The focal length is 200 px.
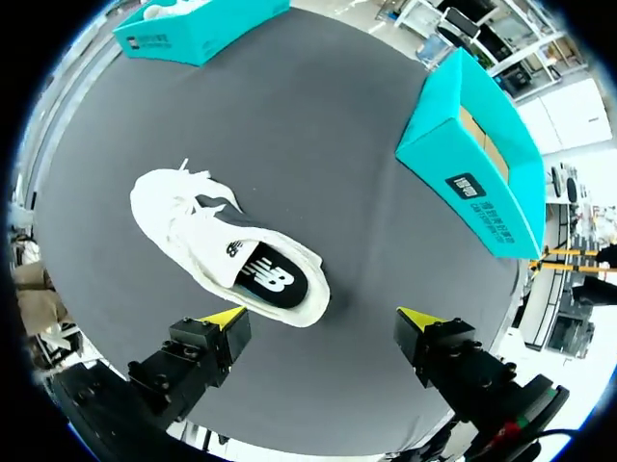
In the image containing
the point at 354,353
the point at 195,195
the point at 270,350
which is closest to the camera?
the point at 195,195

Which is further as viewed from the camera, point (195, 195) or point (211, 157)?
point (211, 157)

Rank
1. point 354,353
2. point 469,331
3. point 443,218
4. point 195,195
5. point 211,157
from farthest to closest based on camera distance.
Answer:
point 443,218 → point 354,353 → point 211,157 → point 195,195 → point 469,331

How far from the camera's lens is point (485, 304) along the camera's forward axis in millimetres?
366

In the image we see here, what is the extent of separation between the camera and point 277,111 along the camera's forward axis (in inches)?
10.14

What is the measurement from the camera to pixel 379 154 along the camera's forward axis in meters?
0.293

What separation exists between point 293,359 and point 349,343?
91 millimetres

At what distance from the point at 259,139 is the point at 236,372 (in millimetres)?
359

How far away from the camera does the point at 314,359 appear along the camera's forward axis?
273 mm

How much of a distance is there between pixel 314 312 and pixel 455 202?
1.020ft

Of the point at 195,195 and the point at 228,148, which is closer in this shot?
the point at 195,195

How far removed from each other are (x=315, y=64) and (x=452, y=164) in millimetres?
292

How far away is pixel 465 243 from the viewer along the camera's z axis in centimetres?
33.8

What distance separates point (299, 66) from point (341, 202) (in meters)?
0.263

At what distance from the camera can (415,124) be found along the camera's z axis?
0.891ft

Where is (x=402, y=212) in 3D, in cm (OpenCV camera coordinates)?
(12.4, -3.9, 30.2)

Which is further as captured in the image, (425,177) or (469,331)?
(425,177)

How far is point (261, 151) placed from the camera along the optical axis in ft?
0.836

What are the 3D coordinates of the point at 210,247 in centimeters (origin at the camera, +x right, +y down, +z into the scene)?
(-10.1, 1.0, 16.0)

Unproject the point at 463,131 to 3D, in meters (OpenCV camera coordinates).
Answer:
(0.164, -0.124, 0.172)

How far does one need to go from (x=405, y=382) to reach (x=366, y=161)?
0.431m

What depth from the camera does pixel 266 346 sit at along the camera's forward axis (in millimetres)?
258

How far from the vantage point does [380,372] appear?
0.300 meters
